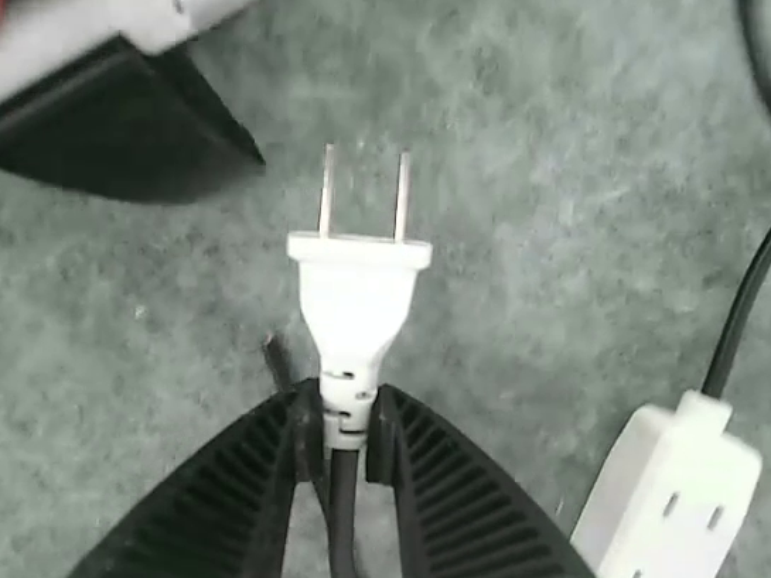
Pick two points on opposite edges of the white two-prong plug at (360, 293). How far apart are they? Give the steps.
Physical size ~ 2.1 cm
Edge pixels: (301, 305), (415, 283)
Size in pixels = sqrt((415 - 301)**2 + (305 - 283)**2) = 116 px
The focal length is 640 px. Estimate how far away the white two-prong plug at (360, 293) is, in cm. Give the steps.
Depth = focal length * physical size / size in pixels = 640 * 2.1 / 116 = 11.6 cm
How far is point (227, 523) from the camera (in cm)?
9.2
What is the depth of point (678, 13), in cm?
15.0
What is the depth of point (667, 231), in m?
0.161
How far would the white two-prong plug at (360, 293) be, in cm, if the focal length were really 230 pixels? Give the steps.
Depth = focal length * physical size / size in pixels = 230 * 2.1 / 116 = 4.2 cm
